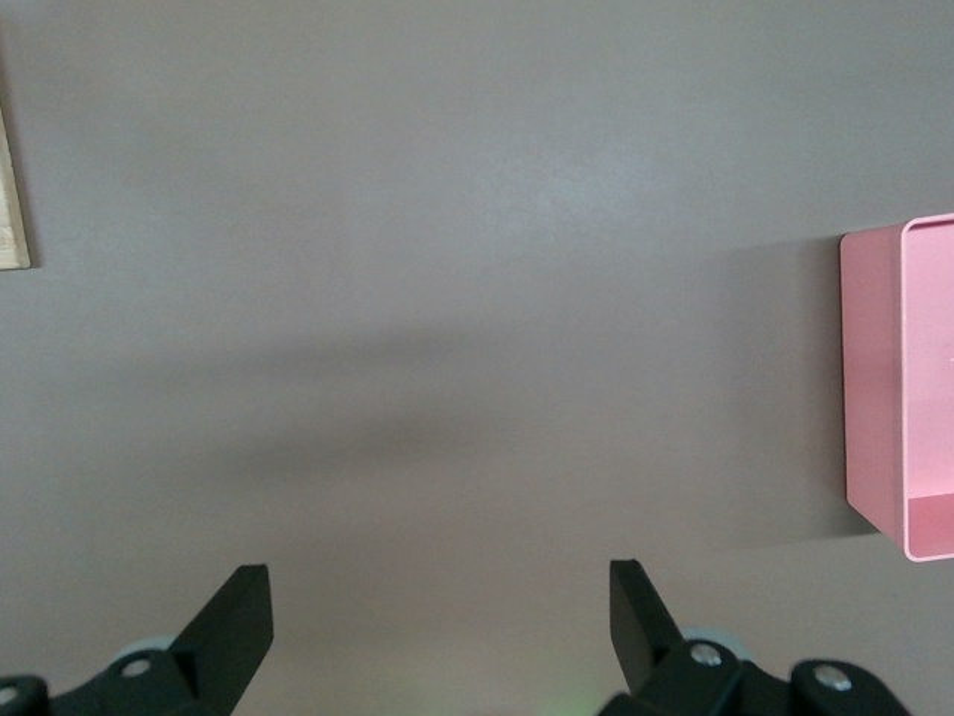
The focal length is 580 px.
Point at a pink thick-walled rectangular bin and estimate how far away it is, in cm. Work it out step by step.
Pixel: (896, 267)
Endpoints: (897, 225), (897, 542)
Apparent size = 542 - 225 = 317 px
Physical size ≈ 30.2 cm
Distance from the camera = focal length × physical size / apparent size = 580 × 30.2 / 317 = 55.3 cm
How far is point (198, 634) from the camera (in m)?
0.116
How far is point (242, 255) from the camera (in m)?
0.579
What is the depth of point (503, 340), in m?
0.597
